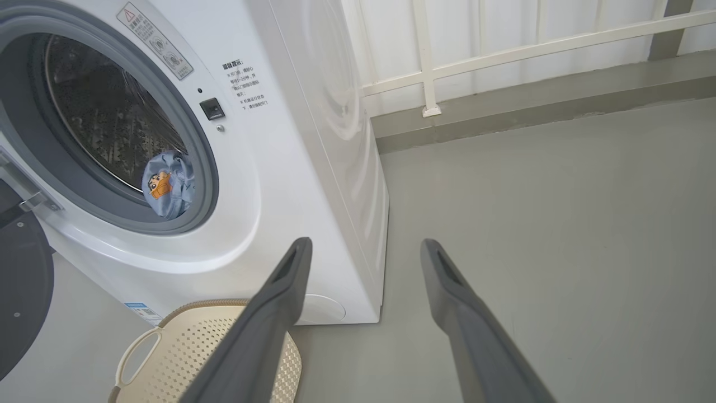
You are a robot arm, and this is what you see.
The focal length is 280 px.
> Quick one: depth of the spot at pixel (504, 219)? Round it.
Approximately 61cm.
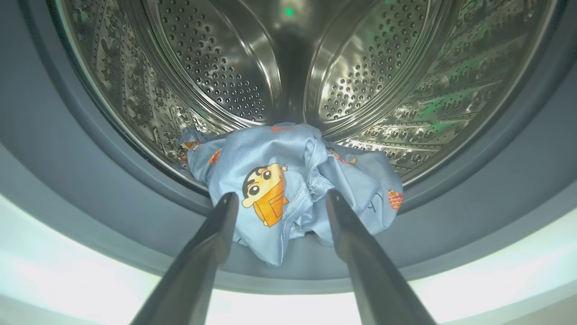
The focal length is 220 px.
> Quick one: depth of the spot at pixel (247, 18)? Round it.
Approximately 30cm.
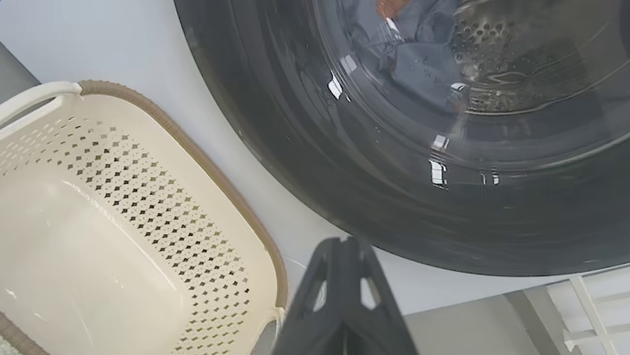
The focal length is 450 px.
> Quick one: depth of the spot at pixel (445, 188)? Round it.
Approximately 36cm.
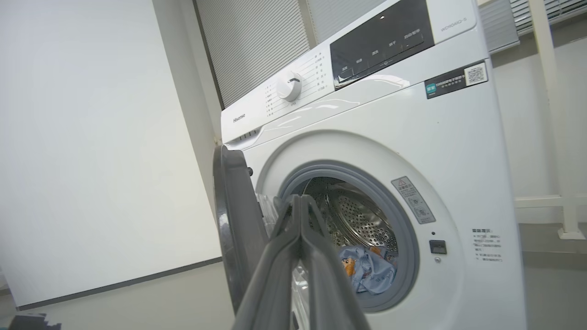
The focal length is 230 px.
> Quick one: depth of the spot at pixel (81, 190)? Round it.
Approximately 159cm.
